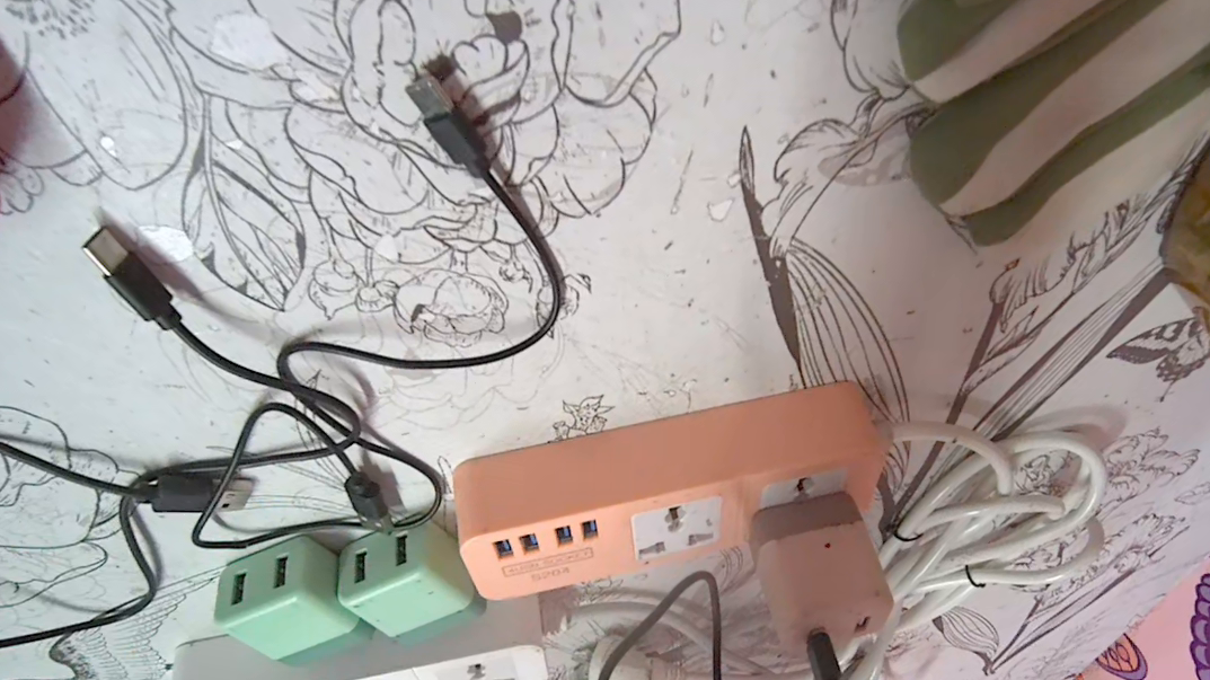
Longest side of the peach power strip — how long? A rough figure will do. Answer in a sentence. From one end to the other, the peach power strip is roughly 15 cm.
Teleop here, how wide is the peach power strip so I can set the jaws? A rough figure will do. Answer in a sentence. The peach power strip has a width of 6 cm.
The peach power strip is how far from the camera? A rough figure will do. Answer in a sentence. The camera's distance to the peach power strip comes out to 27 cm.
